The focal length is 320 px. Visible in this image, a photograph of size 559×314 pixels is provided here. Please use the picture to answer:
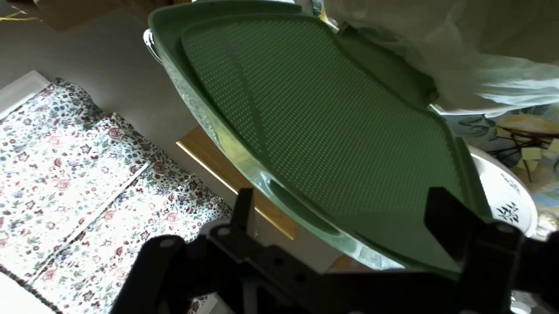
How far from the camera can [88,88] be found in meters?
1.502

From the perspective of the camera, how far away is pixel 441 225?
0.473 feet

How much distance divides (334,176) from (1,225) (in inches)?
58.87

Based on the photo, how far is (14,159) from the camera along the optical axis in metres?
1.288

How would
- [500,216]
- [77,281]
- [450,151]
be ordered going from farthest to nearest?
[77,281] > [500,216] > [450,151]

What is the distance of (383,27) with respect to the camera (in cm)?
29.0

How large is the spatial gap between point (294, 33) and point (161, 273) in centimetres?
24.8

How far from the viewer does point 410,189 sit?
243 millimetres

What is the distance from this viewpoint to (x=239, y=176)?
3.133ft

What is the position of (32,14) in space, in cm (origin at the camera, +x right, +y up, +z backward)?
(-89.0, 52.0, -114.5)

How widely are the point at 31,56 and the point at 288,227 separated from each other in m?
1.462

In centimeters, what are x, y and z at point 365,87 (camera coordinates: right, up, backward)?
(7.6, 6.6, -29.3)

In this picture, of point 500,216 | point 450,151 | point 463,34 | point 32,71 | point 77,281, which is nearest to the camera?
point 463,34

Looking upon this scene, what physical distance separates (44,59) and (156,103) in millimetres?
528

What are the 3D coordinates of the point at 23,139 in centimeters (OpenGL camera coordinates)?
(-106.6, 8.2, -132.3)

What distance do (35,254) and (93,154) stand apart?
1.440ft

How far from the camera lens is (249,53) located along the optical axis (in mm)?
249

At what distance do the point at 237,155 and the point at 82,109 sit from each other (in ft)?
5.008

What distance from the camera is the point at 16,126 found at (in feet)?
4.369

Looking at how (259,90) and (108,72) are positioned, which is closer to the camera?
(259,90)

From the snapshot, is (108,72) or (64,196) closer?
(64,196)

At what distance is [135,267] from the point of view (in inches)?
3.76

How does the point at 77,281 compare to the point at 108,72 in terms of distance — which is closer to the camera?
the point at 77,281
